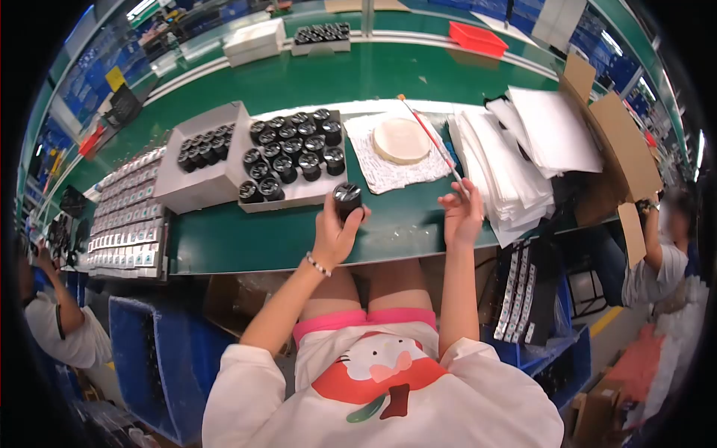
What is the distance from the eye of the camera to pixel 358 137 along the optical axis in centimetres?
46.3

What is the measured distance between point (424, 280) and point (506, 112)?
17.71 inches

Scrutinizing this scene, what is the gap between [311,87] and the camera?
0.605 meters

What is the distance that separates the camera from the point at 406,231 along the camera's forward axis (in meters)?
0.402

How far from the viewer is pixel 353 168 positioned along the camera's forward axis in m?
0.435

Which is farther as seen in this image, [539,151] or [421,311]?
[421,311]

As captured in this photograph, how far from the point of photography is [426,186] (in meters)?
0.437

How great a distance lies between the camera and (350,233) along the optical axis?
30.2 centimetres

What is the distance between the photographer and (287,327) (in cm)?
30.2

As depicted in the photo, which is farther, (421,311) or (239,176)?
(421,311)

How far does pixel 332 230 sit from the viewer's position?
30.4cm

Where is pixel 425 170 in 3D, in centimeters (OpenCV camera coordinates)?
(11.8, -11.6, 44.2)

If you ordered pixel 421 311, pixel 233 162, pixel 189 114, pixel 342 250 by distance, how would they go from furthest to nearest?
pixel 189 114 > pixel 421 311 > pixel 233 162 > pixel 342 250

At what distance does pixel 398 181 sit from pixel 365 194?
7.0 centimetres

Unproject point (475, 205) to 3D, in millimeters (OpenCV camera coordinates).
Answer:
(169, -36, 328)

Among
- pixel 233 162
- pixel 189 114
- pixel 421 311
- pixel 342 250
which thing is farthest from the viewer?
pixel 189 114

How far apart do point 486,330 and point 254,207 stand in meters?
0.882

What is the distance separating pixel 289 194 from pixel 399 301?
355 mm

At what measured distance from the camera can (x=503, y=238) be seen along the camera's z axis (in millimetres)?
407

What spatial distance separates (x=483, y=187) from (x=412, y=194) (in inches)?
5.45

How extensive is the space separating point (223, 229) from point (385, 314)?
0.431 m

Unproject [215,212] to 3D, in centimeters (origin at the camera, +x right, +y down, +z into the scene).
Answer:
(-33.6, -3.4, 42.7)

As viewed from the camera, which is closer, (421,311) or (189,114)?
(421,311)
